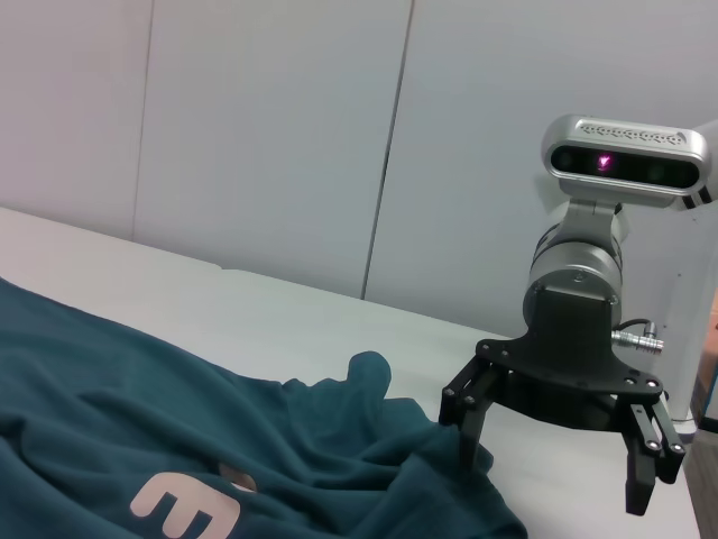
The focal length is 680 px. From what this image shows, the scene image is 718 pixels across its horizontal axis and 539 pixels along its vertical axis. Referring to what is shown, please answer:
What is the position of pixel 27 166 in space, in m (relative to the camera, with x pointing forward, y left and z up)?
(1.100, 0.516, 0.172)

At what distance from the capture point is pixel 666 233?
0.844 meters

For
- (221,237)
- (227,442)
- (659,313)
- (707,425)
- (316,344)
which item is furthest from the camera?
(707,425)

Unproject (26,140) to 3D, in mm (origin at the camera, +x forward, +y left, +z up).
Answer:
(1091, 514, 212)

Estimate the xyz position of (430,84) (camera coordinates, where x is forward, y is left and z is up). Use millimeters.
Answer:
(889, -102, 246)

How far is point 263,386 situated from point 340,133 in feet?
1.579

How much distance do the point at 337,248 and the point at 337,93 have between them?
0.211m

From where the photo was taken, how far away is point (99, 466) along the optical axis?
39.6 cm

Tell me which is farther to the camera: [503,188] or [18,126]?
[18,126]

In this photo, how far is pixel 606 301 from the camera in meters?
0.383

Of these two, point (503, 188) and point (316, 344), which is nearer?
point (316, 344)

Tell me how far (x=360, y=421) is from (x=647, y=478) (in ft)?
0.681

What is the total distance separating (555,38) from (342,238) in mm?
371

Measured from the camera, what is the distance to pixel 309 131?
3.115 feet

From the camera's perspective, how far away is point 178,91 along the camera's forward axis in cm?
100.4

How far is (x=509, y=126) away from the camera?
867 mm

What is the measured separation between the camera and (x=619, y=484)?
522 mm

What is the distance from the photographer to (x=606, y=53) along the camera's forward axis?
823 millimetres

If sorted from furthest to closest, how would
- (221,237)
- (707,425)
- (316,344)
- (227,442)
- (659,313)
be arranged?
(707,425)
(221,237)
(659,313)
(316,344)
(227,442)

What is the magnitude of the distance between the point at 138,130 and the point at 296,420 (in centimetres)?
69.1

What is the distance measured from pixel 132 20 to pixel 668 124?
744mm

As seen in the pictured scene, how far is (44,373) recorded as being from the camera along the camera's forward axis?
51.5cm

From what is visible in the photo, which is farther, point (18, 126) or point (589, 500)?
point (18, 126)
